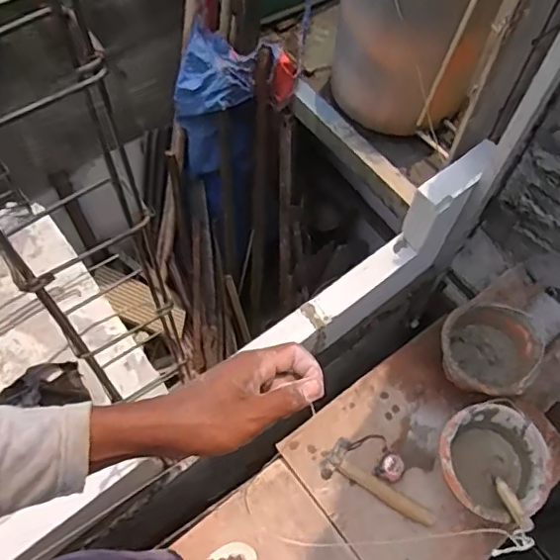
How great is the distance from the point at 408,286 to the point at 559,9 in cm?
75.7

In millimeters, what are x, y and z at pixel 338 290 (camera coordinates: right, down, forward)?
(149, 26, 1419)

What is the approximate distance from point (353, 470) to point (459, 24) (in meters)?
2.165

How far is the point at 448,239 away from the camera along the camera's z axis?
1544 millimetres

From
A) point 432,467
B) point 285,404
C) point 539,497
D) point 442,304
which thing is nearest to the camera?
point 285,404

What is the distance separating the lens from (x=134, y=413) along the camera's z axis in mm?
424

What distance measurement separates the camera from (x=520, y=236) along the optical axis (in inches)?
66.59

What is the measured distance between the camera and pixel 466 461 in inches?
55.07

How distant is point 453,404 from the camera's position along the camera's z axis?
4.882 feet

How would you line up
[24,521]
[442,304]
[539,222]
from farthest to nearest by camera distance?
[442,304]
[539,222]
[24,521]

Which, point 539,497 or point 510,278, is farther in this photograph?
point 510,278

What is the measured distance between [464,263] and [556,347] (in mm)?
418

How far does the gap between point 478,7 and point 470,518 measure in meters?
2.196

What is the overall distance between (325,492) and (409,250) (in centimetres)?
64.5

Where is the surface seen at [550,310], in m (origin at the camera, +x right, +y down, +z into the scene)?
(0.842, 0.094, 1.744)

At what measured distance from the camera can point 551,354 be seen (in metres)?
1.657

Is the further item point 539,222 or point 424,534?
point 539,222

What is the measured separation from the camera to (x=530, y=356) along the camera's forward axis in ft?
4.830

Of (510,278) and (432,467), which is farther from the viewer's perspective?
(510,278)

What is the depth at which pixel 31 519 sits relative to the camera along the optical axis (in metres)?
1.110

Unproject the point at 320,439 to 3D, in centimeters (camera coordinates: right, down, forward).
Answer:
(10.2, 40.8, 143.3)

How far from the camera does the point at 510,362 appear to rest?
58.34 inches

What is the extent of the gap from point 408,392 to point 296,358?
112.2cm
